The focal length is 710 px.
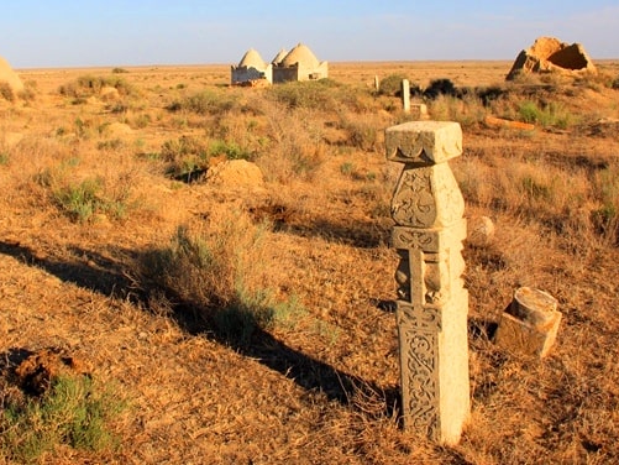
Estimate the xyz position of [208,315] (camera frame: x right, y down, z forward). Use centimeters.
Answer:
(-71, 59, 496)

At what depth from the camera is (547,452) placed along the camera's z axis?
3386 mm

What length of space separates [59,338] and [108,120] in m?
15.2

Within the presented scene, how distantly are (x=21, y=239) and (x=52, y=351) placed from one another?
11.0 feet

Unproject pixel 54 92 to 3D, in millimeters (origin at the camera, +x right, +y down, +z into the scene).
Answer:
(-10580, -5831, 28977)

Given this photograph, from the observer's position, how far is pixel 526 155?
1154cm

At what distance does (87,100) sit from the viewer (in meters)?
24.8

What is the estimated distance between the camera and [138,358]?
14.2 ft

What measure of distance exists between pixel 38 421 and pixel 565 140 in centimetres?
1201

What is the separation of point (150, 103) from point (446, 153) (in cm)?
2258

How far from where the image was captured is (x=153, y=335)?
466 cm

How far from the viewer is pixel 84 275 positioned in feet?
19.4

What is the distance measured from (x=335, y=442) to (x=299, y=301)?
1.95 m

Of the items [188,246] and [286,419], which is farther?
[188,246]

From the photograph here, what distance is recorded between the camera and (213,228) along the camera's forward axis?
659 centimetres

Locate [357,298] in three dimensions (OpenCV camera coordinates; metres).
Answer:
(0.36, 0.50, 5.39)

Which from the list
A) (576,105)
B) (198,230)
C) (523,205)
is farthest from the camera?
(576,105)

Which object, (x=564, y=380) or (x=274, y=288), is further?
(x=274, y=288)

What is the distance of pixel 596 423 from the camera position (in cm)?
360

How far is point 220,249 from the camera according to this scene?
5314 mm

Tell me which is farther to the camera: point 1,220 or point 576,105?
point 576,105

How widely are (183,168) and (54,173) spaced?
226 centimetres

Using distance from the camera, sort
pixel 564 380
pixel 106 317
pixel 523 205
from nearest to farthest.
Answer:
1. pixel 564 380
2. pixel 106 317
3. pixel 523 205
